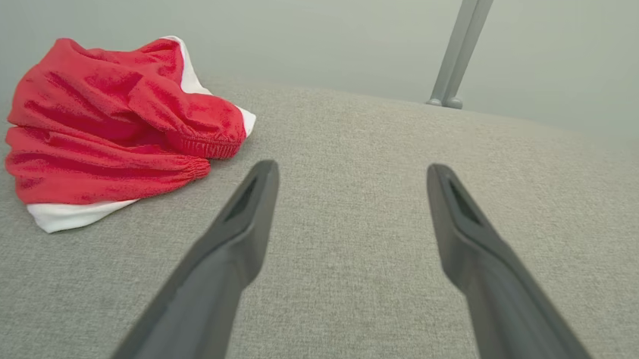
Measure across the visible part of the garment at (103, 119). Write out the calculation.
True span ≈ 18.0 cm
Edges: (5, 159), (198, 82)
Apparent span = sqrt((198 - 5)^2 + (159 - 82)^2) = 208 px
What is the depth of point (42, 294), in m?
0.199
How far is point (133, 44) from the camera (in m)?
0.702
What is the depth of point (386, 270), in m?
0.248
